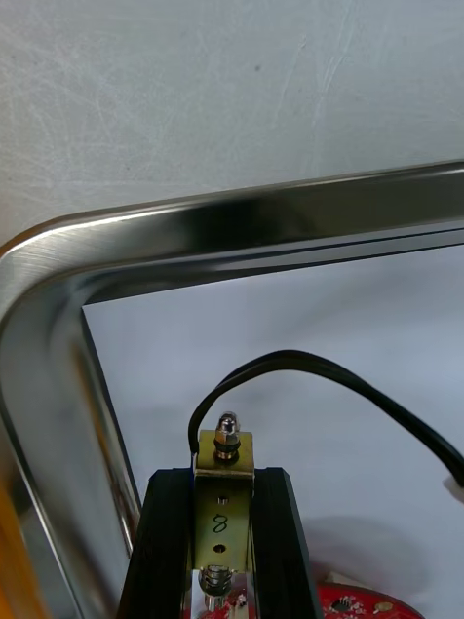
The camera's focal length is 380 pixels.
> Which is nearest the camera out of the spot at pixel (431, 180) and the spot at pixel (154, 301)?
The spot at pixel (431, 180), it seems.
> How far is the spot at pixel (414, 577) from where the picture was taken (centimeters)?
The camera is 15.4 cm from the spot at pixel (414, 577).
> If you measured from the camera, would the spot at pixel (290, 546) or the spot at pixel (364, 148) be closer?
The spot at pixel (290, 546), by the look of it.
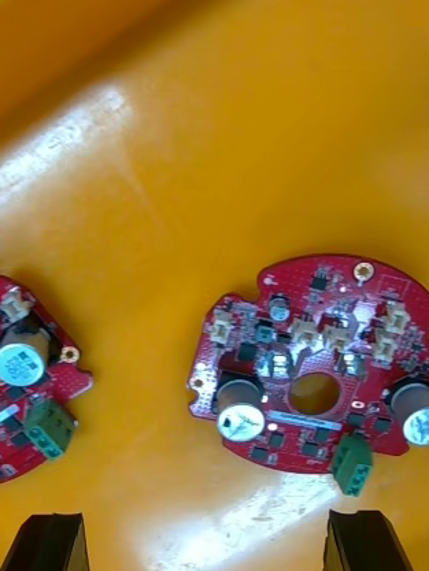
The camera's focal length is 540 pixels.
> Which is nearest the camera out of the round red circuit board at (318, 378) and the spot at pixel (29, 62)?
The spot at pixel (29, 62), it seems.
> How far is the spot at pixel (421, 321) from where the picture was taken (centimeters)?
The camera is 18.2 cm from the spot at pixel (421, 321).
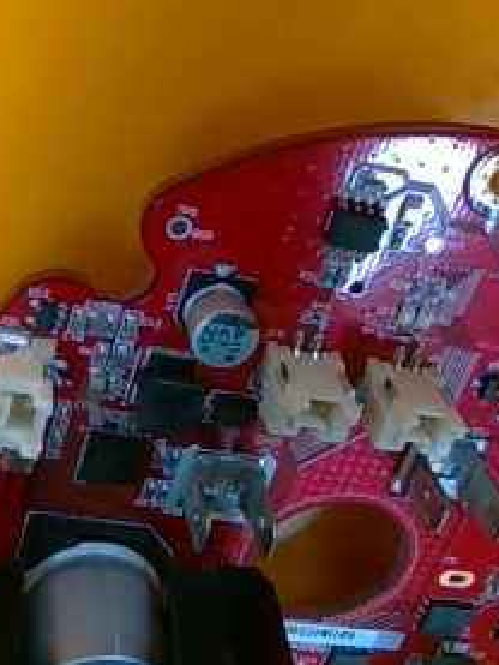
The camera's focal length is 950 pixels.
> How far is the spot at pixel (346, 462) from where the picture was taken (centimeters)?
The camera is 10.8 cm from the spot at pixel (346, 462).
